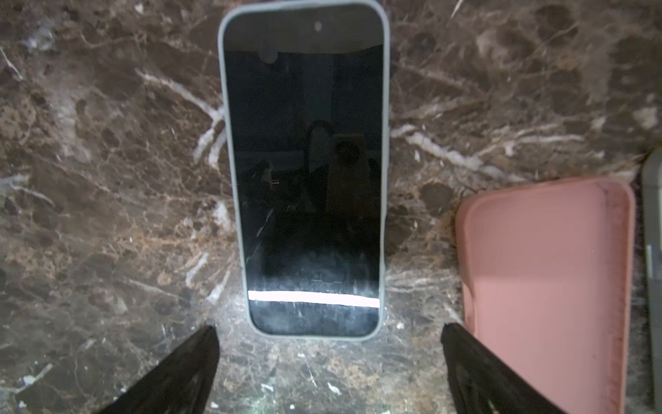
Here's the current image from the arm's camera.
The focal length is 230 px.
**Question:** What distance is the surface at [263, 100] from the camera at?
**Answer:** ~4.2 in.

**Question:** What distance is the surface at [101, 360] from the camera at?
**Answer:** ~5.9 in.

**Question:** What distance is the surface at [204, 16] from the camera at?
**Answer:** ~4.3 in.

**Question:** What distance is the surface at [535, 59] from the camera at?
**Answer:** ~4.1 in.

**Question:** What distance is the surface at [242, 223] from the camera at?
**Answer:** ~4.6 in.

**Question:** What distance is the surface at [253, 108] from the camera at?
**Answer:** ~4.2 in.

